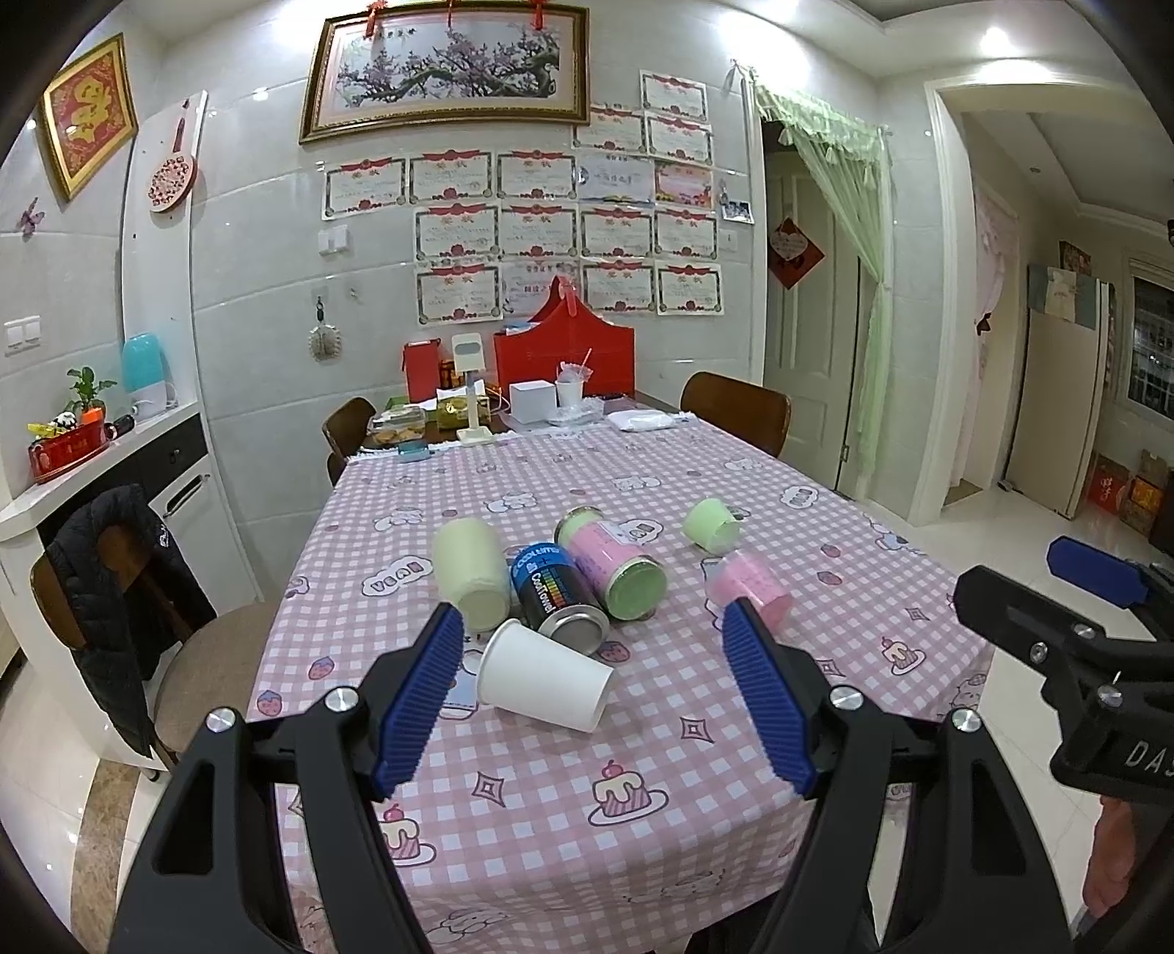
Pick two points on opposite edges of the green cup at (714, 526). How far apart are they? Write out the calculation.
Physical size ≈ 5.4 cm
Endpoints: (697, 544), (729, 512)
Size in pixels = √((729 − 697)² + (544 − 512)²) = 45 px
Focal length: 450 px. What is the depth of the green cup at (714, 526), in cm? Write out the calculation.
Distance from the camera = focal length × physical size ÷ size in pixels = 450 × 5.4 ÷ 45 = 54.0 cm
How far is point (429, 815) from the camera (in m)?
0.23
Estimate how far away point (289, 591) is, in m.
0.45
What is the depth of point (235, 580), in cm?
122.8
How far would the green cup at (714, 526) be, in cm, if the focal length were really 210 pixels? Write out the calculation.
Distance from the camera = focal length × physical size ÷ size in pixels = 210 × 5.4 ÷ 45 = 25.2 cm
